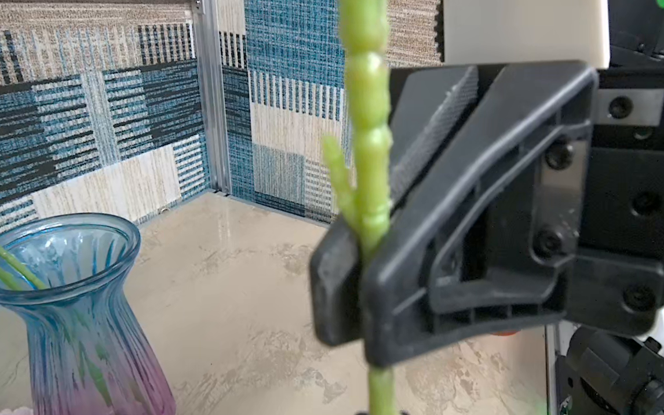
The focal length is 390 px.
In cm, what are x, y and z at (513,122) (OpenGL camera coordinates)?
(4.2, 1.8, -8.4)

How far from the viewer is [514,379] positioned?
1.589ft

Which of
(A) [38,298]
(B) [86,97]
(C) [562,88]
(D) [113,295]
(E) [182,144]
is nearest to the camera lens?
(C) [562,88]

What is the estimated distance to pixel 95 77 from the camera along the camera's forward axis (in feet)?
2.30

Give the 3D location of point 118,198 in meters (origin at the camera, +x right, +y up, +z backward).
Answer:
(-0.383, 0.014, -0.781)

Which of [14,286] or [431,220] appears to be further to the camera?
[14,286]

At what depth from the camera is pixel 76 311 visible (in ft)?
1.03

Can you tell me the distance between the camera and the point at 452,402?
0.46m

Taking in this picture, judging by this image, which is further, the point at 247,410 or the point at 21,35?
the point at 21,35

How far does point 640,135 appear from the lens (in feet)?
0.32

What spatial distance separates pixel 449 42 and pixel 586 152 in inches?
2.33

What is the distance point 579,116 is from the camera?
0.09 metres

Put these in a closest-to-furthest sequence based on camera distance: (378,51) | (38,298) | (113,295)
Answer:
(378,51)
(38,298)
(113,295)

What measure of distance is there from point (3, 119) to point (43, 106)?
5.5 centimetres

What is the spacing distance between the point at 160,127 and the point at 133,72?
0.11 meters

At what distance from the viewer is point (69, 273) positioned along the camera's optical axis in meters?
0.35

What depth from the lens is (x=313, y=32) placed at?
74.1cm

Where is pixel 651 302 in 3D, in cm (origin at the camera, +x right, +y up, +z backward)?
(8.9, -2.5, -9.6)

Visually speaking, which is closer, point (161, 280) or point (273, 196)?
point (161, 280)

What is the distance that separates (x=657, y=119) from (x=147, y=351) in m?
0.41

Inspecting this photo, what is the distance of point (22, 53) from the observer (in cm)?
60.5

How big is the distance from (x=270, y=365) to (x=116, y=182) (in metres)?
0.47

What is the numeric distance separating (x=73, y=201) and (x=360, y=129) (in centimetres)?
77.0
